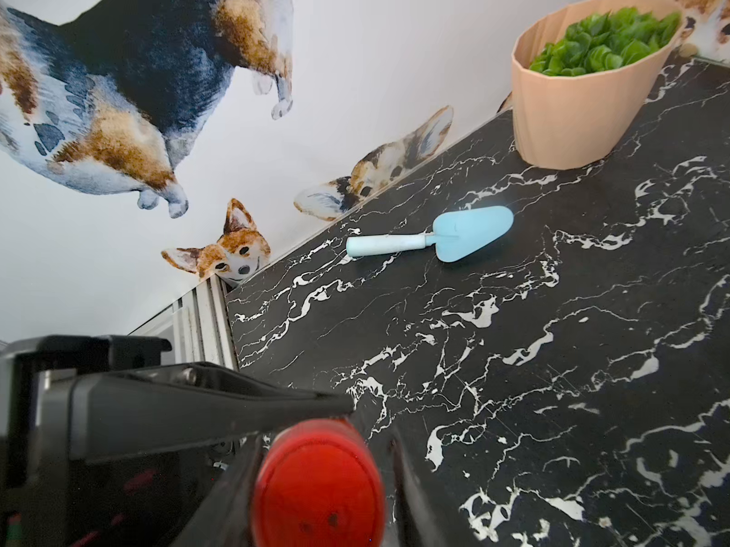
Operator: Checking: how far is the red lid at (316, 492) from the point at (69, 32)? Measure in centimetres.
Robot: 40.8 cm
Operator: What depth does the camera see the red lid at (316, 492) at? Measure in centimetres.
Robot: 7.6 cm
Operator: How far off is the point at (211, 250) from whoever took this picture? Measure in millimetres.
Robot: 467 mm
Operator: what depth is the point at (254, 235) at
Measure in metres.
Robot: 0.489 m
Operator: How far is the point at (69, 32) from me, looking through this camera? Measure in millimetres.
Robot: 254 mm
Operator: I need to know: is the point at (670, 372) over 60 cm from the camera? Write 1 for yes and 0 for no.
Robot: 0
